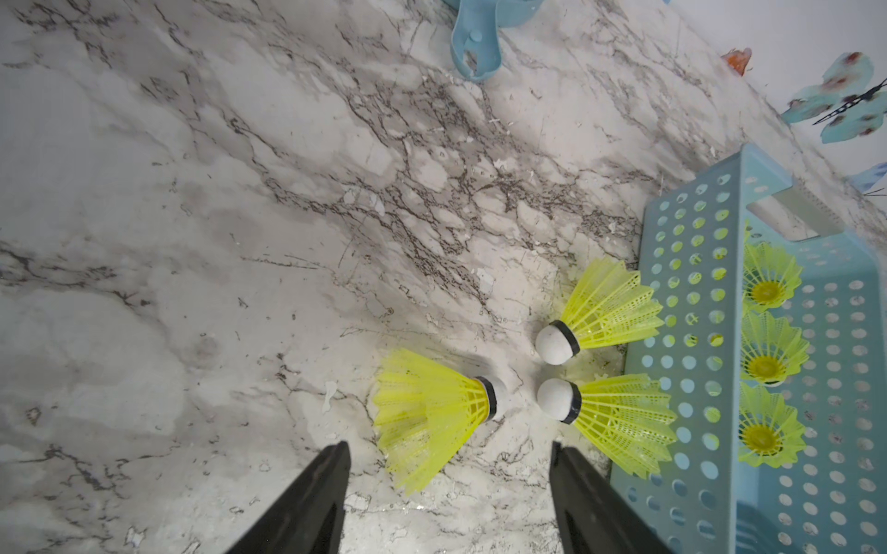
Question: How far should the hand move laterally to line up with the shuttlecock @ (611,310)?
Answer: That's 4 inches to the right.

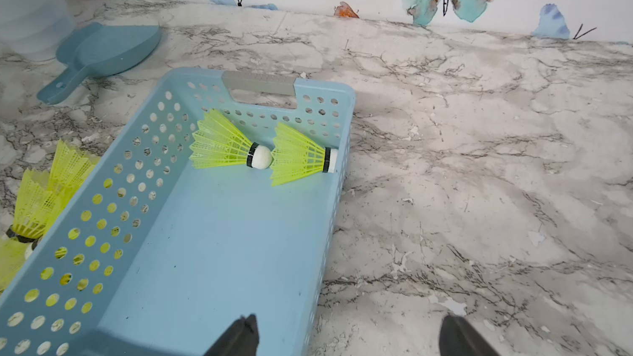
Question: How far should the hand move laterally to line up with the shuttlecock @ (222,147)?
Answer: That's 5 inches to the left.

